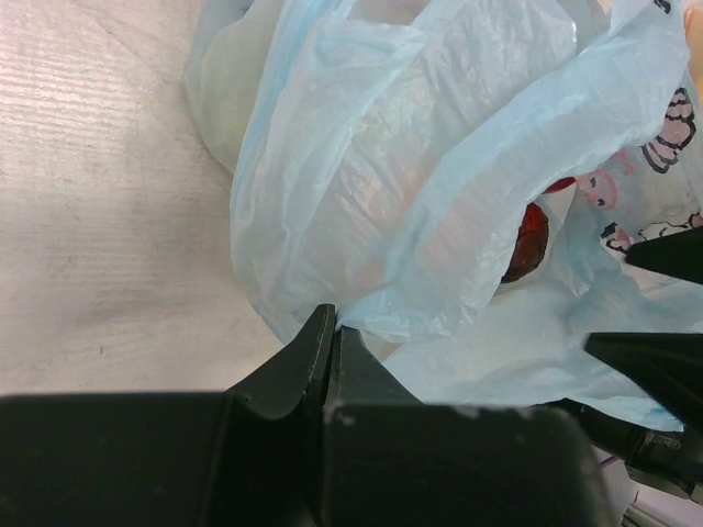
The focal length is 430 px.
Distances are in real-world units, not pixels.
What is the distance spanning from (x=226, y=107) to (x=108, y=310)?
0.107 m

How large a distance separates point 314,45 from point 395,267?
0.082 meters

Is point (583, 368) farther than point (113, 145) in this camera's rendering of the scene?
Yes

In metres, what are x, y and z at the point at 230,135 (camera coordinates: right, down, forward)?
(-0.054, -0.060, 0.195)

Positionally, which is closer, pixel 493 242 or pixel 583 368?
pixel 493 242

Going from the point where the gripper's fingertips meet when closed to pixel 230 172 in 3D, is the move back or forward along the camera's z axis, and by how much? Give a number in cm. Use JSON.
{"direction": "forward", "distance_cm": 7.0}

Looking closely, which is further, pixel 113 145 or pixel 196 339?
pixel 196 339

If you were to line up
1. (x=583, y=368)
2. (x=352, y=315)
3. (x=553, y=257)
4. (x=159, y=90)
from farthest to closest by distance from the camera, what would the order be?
(x=553, y=257) → (x=583, y=368) → (x=159, y=90) → (x=352, y=315)

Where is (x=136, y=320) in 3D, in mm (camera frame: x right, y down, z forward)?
(-102, 25, 207)

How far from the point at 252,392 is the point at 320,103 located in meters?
0.103

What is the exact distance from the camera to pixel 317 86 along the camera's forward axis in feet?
0.475

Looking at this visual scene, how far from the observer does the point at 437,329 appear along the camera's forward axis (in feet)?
0.470

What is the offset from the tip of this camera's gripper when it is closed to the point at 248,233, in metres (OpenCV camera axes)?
(-0.031, -0.030, 0.004)

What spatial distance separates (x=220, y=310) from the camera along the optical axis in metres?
0.230

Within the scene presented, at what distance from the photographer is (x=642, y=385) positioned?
23.8cm

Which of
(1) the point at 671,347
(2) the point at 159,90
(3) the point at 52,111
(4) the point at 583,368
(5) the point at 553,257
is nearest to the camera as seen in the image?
(3) the point at 52,111

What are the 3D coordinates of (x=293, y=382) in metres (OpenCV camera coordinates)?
(-0.011, 0.022, 0.083)

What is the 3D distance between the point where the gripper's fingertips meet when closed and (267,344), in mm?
115

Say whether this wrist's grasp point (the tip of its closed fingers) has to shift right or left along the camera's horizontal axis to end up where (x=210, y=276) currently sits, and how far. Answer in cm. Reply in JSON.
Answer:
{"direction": "left", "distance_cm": 6.7}

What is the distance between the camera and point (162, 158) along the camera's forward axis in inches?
7.84

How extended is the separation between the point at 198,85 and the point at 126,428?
19.3 centimetres

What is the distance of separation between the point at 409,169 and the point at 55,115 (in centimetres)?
14.5

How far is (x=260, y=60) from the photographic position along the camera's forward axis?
17.9 centimetres

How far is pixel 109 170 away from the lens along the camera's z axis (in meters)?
0.188

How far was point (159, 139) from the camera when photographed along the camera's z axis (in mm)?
197

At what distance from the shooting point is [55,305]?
0.186 m

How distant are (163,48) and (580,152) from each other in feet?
0.579
